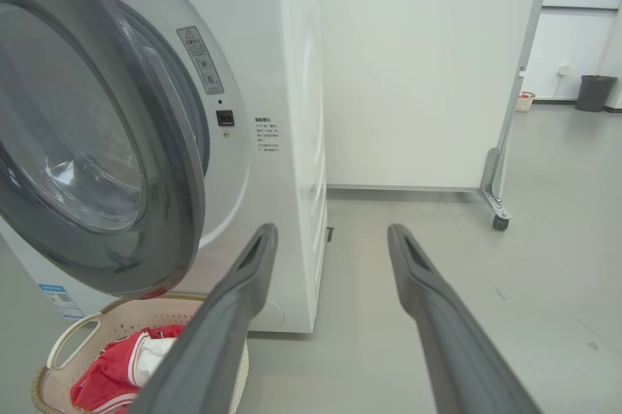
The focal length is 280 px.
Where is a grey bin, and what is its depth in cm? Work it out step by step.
Location: (595, 92)
Edges: (579, 90), (608, 96)
Span in the image = √((608 − 579)² + (96 − 90)²) = 30 px
True span ≈ 25.0 cm
Distance = focal length × true span ÷ span in the image = 280 × 25.0 ÷ 30 = 233.3 cm
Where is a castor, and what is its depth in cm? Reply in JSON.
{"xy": [500, 225], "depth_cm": 92.3}
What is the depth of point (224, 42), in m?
0.32
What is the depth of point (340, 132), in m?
0.98
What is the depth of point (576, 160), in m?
1.47
